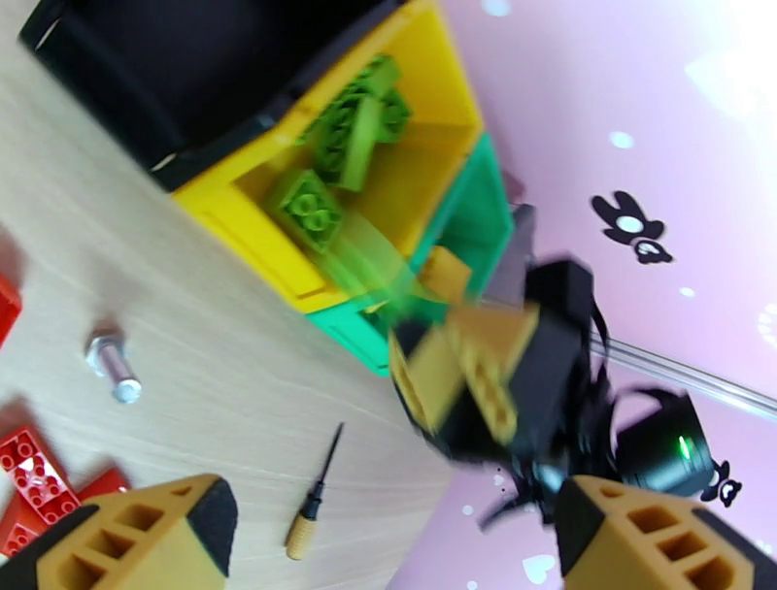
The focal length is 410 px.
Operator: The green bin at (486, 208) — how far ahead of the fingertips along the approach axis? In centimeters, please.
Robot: Approximately 29.4 cm.
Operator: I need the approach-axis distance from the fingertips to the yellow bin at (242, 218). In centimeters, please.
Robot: 12.7 cm from the fingertips.
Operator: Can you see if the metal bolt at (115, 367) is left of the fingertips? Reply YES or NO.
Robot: YES
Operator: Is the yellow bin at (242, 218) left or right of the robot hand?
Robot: My answer: left.
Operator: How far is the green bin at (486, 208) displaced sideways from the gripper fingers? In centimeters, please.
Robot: 8.3 cm right.
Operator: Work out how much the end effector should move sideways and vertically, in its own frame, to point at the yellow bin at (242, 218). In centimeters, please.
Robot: The gripper should go 7.5 cm left and 3.5 cm up.
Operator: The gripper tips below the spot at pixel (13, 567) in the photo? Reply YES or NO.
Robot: NO.
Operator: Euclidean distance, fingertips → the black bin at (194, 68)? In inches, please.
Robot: 8.7 in.
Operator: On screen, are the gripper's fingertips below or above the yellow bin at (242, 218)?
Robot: In the image, the gripper's fingertips are below the yellow bin at (242, 218).
